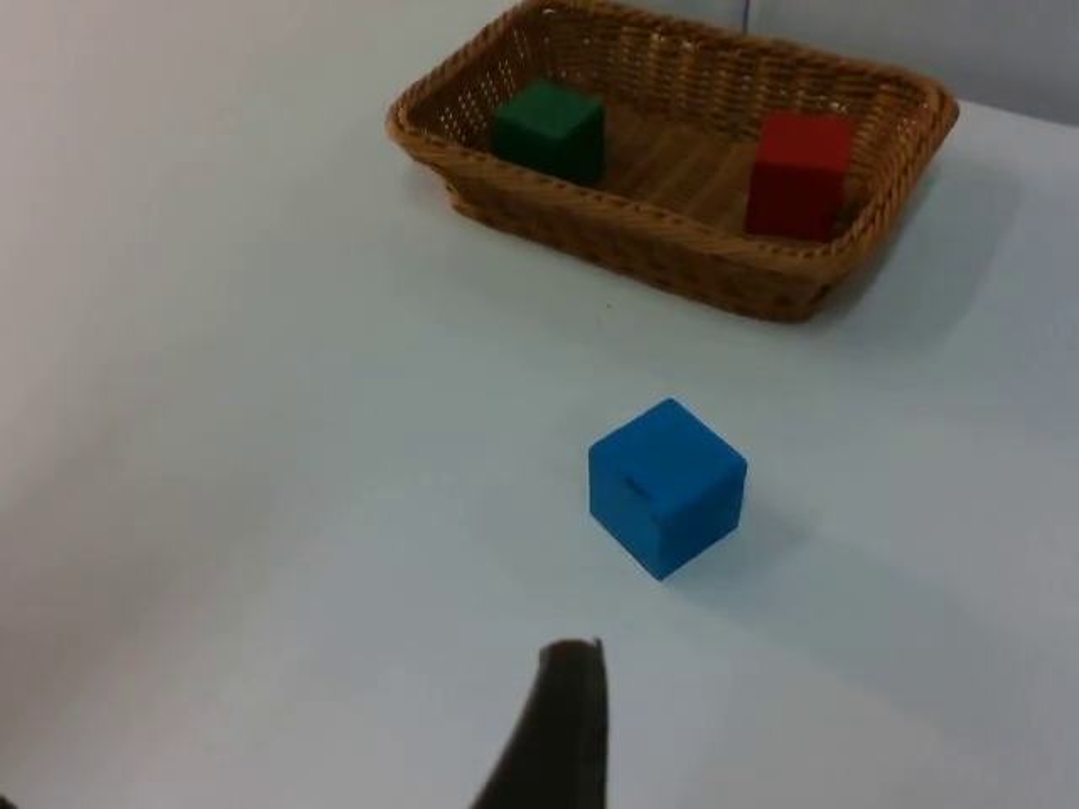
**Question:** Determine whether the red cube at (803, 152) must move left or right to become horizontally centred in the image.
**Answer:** Left

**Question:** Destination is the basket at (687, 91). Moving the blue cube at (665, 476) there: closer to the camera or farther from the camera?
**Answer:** Farther

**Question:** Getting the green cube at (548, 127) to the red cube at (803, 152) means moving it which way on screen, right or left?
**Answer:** Right

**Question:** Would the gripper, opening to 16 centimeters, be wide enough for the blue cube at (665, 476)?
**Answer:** Yep

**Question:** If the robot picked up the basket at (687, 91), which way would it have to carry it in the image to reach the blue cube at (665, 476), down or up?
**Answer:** Down

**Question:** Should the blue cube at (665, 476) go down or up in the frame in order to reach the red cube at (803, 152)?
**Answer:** Up

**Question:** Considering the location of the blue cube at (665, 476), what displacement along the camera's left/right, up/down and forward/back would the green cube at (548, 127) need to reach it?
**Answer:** 4.8 centimeters right, 19.4 centimeters down, 15.7 centimeters back

